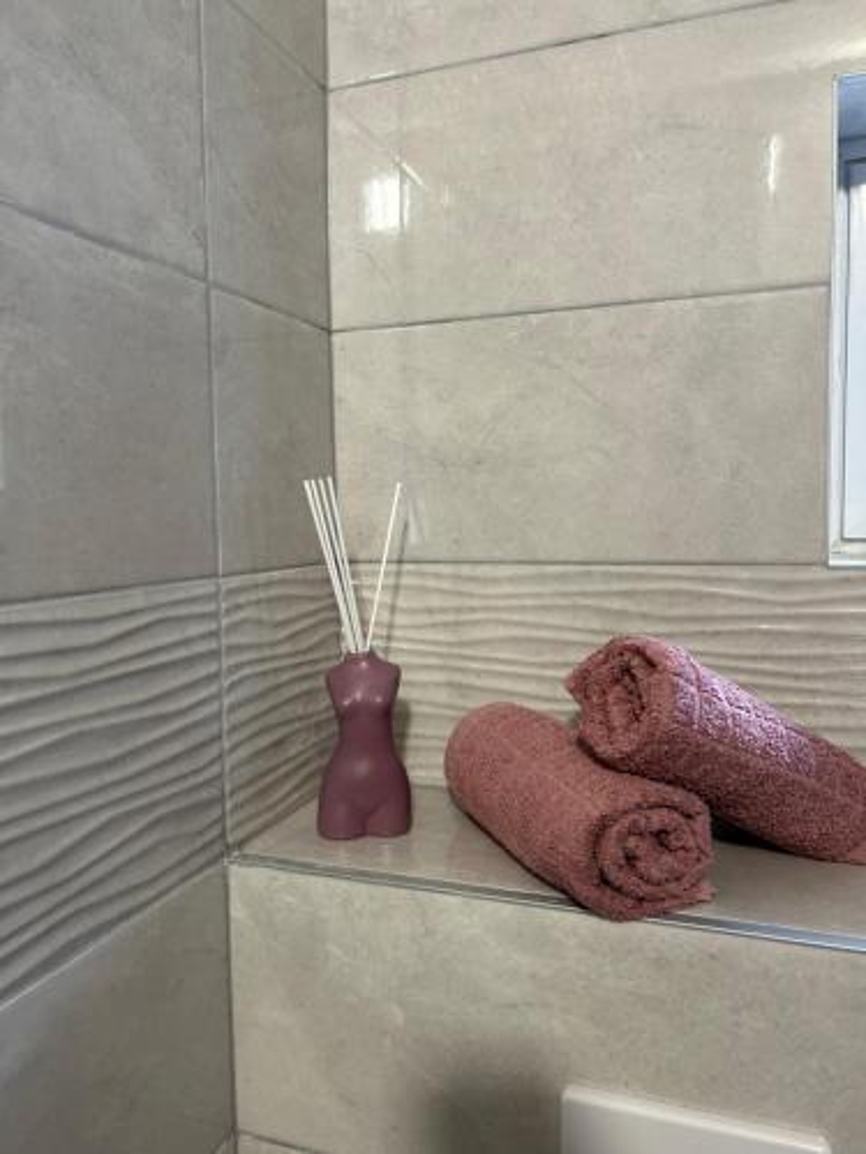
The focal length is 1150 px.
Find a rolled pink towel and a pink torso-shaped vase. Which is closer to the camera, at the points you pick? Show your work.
Rolled pink towel: pixel (578, 815), depth ≈ 78.9 cm
Pink torso-shaped vase: pixel (363, 753), depth ≈ 92.7 cm
Comparison: 78.9 < 92.7
Closer: rolled pink towel
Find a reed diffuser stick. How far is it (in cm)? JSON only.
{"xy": [384, 564], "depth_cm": 103.9}
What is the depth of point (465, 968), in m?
0.833
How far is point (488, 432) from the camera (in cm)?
101.7
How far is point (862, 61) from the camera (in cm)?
90.5
